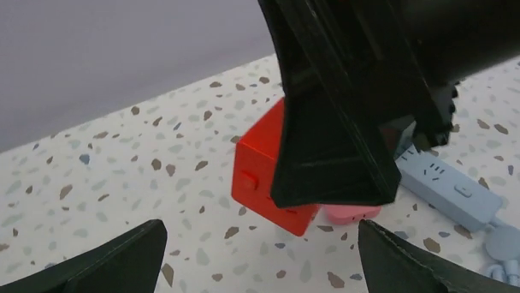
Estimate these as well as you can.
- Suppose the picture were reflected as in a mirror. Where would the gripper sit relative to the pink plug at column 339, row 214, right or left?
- right
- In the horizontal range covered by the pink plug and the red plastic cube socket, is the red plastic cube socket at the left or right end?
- left
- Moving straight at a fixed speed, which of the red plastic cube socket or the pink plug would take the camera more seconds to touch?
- the pink plug
